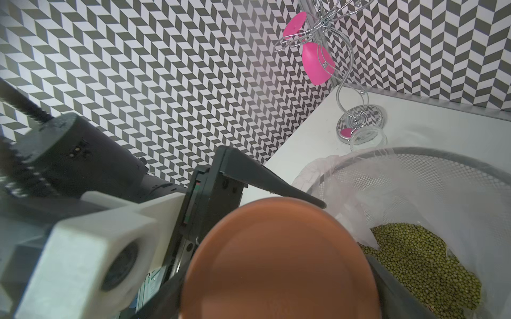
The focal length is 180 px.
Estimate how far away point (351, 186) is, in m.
0.265
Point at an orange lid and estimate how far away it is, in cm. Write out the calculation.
Location: (279, 263)
Edges: (193, 258), (365, 258)
Size in the image = 365 - 193 = 172 px
True size ≈ 7.8 cm
Distance from the camera = focal length · true size / size in the image = 180 · 7.8 / 172 = 8.2 cm
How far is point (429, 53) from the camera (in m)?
0.435
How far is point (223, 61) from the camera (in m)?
0.599
